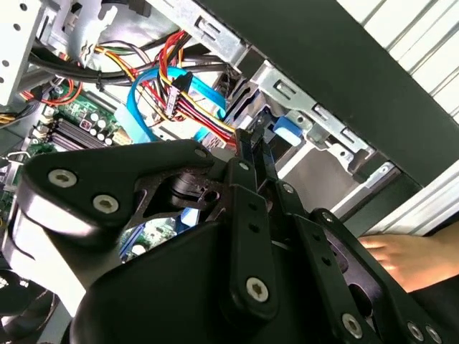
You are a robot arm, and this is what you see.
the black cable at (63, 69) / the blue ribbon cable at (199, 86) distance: 11.5 centimetres
